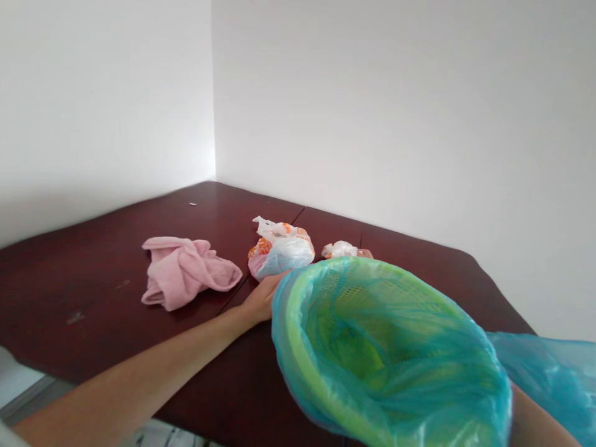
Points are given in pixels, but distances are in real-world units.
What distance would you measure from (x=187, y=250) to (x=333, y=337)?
0.393 metres

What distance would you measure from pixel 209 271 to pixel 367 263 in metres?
0.319

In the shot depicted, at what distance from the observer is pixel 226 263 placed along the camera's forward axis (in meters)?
0.480

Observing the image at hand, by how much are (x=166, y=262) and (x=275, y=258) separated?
0.742ft

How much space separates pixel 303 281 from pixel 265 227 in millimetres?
338

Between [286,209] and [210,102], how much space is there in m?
0.637

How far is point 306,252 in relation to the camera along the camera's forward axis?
500mm

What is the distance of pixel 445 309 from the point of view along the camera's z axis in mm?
289

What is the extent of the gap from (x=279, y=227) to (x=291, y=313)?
39.8cm

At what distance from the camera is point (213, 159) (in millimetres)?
950

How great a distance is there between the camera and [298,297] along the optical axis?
249mm

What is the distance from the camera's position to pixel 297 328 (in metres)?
0.214

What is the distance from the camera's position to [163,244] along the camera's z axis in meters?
0.485

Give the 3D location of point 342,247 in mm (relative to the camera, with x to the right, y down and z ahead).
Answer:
(119, 85, 512)

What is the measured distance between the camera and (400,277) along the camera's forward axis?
33.6cm

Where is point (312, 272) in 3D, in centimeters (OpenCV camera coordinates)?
(2.2, 9.6, 28.8)

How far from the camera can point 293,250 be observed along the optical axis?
1.570ft

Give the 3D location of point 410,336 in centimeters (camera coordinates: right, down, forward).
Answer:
(18.1, 24.2, 31.0)
